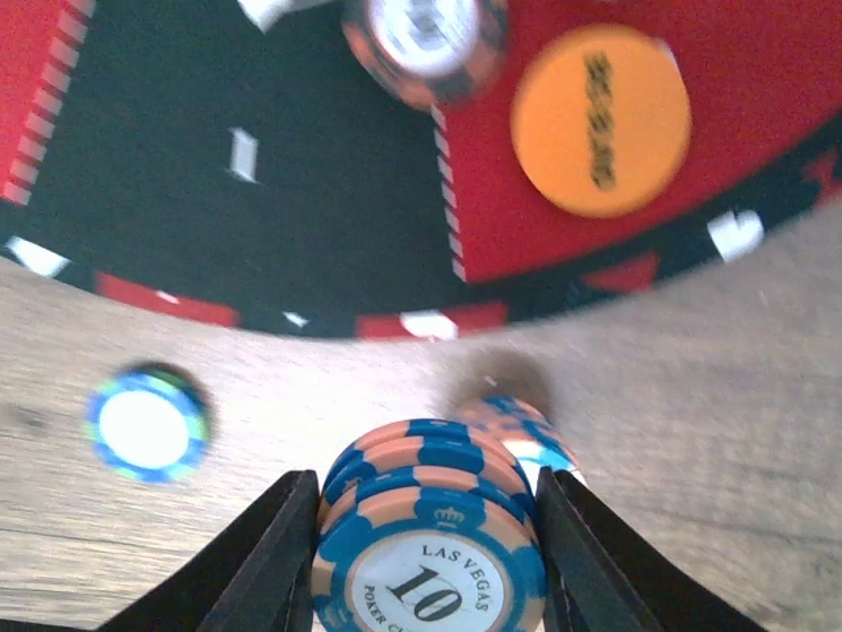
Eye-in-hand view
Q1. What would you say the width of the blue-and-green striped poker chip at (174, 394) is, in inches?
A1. 1.6 inches

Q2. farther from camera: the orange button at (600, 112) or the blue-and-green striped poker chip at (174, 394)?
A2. the blue-and-green striped poker chip

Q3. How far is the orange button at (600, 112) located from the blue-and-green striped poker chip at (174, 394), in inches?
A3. 6.2 inches

